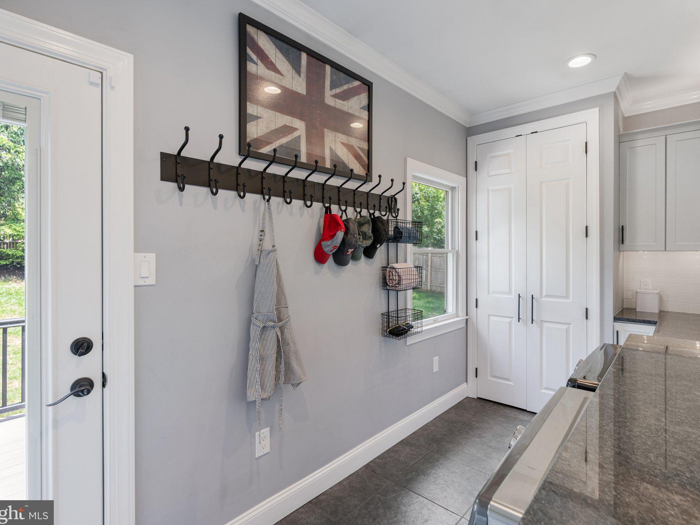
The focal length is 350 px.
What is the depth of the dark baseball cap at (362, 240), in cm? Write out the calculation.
Endpoints: (364, 215), (359, 260)
Actual span ≈ 28.2 cm
Span in pixels = √((364 - 359)² + (260 - 215)²) = 45 px
Depth = focal length · actual span / span in pixels = 350 · 28.2 / 45 = 219.3 cm
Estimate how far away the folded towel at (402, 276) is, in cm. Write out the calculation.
Endpoints: (385, 277), (420, 277)
Actual span ≈ 24.5 cm
Span in pixels = 420 - 385 = 35 px
Depth = focal length · actual span / span in pixels = 350 · 24.5 / 35 = 245.0 cm
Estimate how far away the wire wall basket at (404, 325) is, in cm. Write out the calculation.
Endpoints: (381, 324), (422, 324)
Actual span ≈ 28.9 cm
Span in pixels = 422 - 381 = 41 px
Depth = focal length · actual span / span in pixels = 350 · 28.9 / 41 = 246.7 cm
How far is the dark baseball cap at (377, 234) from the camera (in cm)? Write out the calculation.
Endpoints: (381, 216), (371, 259)
Actual span ≈ 28.2 cm
Span in pixels = √((381 - 371)² + (259 - 216)²) = 44 px
Depth = focal length · actual span / span in pixels = 350 · 28.2 / 44 = 224.3 cm
